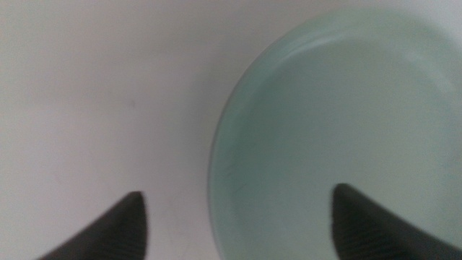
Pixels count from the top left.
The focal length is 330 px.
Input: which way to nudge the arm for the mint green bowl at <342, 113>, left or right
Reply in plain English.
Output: To grasp the mint green bowl at <342, 113>, the jaws have to slide right.
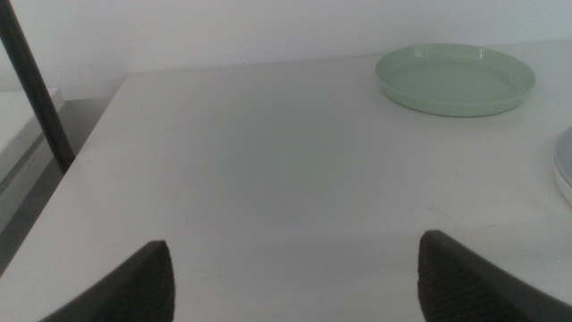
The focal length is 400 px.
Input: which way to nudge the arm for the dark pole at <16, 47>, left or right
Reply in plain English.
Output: To grasp the dark pole at <16, 47>, the jaws have to slide left.
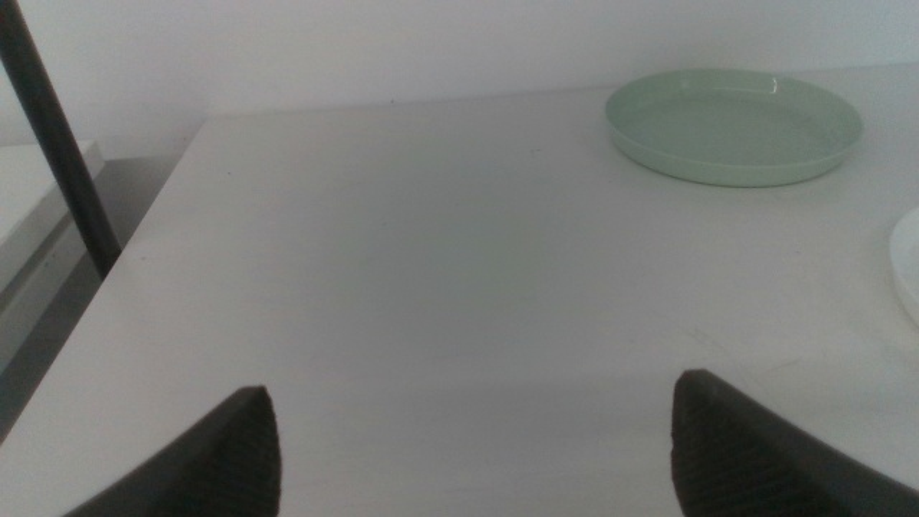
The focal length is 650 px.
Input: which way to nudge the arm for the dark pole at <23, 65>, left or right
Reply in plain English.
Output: To grasp the dark pole at <23, 65>, the jaws have to slide left.
